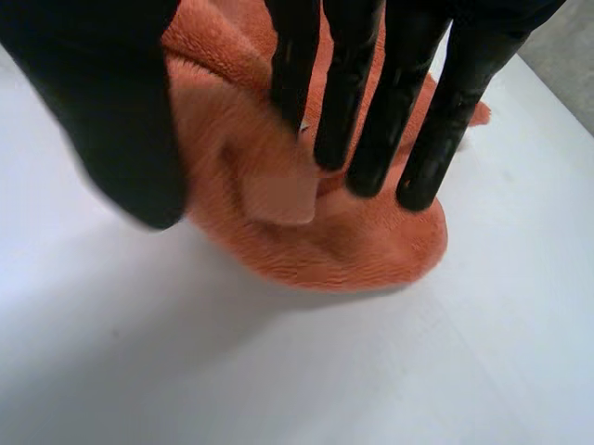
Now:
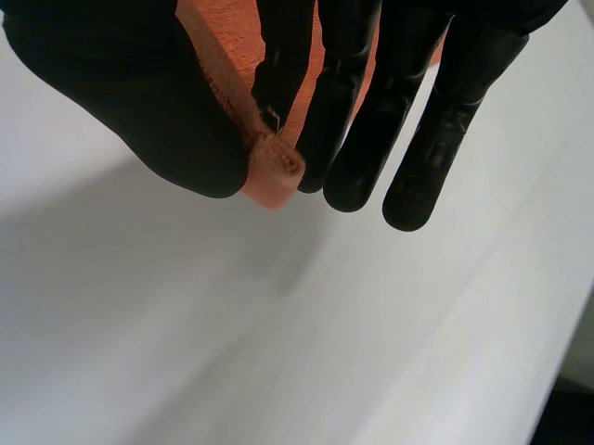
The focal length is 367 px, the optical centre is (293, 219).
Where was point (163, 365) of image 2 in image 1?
out of view
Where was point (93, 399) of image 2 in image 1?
out of view
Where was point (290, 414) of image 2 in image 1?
out of view
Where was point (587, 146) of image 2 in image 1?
out of view
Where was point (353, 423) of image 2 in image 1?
out of view
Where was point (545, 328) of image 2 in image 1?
out of view
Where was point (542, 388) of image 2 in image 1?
out of view
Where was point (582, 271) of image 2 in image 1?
out of view
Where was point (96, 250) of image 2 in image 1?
out of view
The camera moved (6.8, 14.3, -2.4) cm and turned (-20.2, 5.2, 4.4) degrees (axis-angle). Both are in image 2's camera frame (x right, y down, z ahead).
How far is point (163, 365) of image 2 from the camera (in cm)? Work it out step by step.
Match in image 1: out of view, so can't triangulate
Estimated depth: about 17.1 cm
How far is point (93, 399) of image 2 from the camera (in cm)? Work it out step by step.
Match in image 1: out of view, so can't triangulate
Estimated depth: about 15.6 cm
